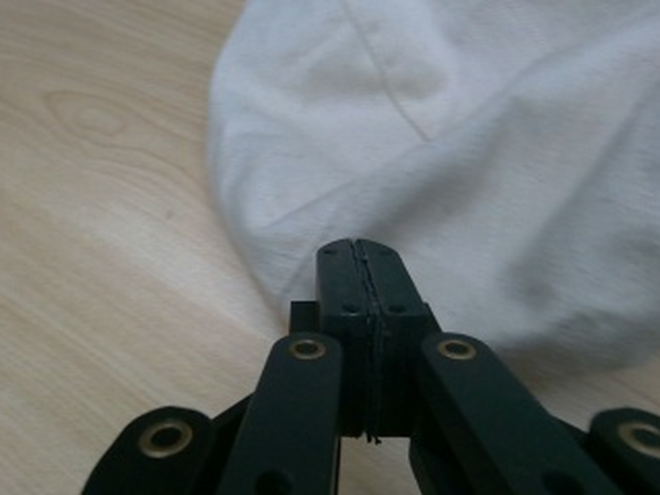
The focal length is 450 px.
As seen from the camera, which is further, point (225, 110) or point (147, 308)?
point (225, 110)

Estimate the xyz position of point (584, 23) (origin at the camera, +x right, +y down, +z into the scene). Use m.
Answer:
(0.105, -0.092, 0.188)

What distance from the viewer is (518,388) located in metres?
0.063

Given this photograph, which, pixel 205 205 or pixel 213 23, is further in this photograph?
pixel 213 23

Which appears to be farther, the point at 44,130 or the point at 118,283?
the point at 44,130

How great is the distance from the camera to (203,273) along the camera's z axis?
0.150 m

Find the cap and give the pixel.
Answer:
(498,133)

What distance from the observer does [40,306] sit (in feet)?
0.483

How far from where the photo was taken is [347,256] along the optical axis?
108 mm

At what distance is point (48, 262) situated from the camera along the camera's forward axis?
15.4cm

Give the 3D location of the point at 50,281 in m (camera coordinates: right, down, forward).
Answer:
(-0.097, 0.012, 0.151)

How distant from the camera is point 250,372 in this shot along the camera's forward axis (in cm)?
13.5

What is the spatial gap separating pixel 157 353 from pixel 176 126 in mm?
92

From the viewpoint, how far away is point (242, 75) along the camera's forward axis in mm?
186

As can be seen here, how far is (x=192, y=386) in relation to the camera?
0.439 ft

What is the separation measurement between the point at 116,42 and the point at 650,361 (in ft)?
0.776

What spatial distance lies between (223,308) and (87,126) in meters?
0.103

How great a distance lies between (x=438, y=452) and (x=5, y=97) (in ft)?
0.732
